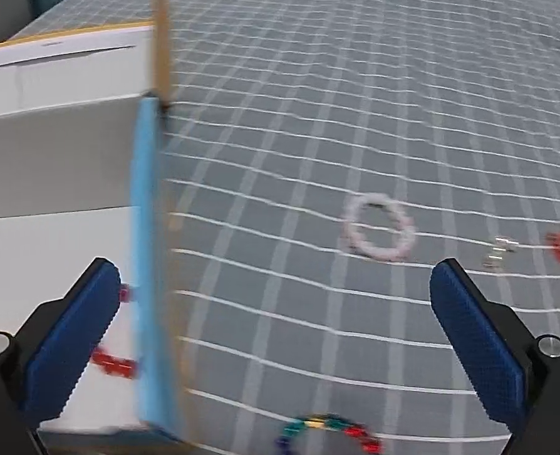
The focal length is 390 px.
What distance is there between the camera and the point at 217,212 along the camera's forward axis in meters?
0.35

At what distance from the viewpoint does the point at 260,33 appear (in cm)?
61.0

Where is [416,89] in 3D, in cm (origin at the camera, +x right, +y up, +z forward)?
(19.9, 19.3, 50.8)

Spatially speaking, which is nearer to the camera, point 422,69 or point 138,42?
point 138,42

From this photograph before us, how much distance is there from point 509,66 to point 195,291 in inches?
26.13

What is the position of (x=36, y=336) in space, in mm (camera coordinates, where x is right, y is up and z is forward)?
(-53, -27, 71)

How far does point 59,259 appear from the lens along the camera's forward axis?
0.30 m

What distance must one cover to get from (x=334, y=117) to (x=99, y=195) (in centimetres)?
28.5

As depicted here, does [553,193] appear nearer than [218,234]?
No

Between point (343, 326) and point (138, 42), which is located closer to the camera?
point (343, 326)

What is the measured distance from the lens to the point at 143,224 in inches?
7.61

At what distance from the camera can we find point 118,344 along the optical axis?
0.27 m

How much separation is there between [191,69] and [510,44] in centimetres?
64.8

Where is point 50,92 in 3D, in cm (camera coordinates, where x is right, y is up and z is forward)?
(-31.4, 16.9, 43.2)

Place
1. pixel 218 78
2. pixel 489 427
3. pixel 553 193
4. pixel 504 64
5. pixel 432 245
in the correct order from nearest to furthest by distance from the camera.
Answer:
1. pixel 489 427
2. pixel 432 245
3. pixel 553 193
4. pixel 218 78
5. pixel 504 64

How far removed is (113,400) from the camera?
0.24 m

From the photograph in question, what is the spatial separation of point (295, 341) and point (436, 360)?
0.347 ft

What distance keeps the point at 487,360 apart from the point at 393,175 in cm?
33.0

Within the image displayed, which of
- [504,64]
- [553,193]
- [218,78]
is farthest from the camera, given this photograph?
[504,64]

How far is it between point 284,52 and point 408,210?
0.36m

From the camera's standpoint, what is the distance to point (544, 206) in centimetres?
36.1

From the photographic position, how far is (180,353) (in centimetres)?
26.1

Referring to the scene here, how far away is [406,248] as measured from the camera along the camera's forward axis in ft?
1.06
